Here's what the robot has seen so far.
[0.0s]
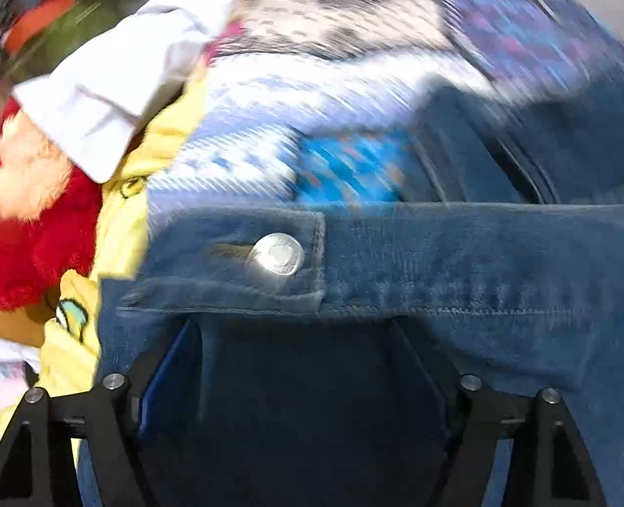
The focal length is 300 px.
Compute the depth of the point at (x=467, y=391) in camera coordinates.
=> About 6.8 centimeters.
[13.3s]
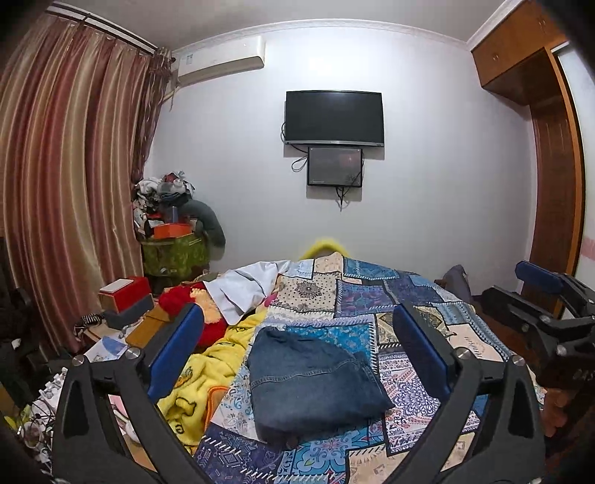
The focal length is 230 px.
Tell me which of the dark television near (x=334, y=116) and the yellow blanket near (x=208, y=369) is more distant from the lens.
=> The farther one is the dark television.
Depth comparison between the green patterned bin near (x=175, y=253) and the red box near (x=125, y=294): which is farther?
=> I think the green patterned bin.
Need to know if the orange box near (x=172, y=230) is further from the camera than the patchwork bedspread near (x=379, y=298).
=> yes
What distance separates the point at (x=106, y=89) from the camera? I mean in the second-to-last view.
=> Maybe 22.9 centimeters.
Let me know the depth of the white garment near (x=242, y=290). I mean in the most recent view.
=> About 84.5 centimeters from the camera.
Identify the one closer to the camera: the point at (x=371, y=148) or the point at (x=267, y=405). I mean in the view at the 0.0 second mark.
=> The point at (x=267, y=405) is nearer the lens.
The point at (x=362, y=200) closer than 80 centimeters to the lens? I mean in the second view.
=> no
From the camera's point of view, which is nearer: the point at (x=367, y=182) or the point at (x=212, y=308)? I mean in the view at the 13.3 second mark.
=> The closer one is the point at (x=212, y=308).
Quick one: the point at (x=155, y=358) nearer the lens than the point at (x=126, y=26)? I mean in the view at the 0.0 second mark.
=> yes
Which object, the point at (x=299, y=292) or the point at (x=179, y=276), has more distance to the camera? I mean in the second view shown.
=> The farther one is the point at (x=179, y=276).
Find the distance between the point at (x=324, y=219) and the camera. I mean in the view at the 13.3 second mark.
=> The camera is 176.5 centimeters from the point at (x=324, y=219).
